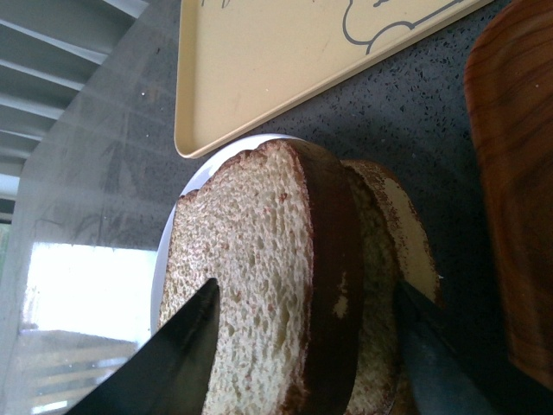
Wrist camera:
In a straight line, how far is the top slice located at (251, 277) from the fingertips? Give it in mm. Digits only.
23

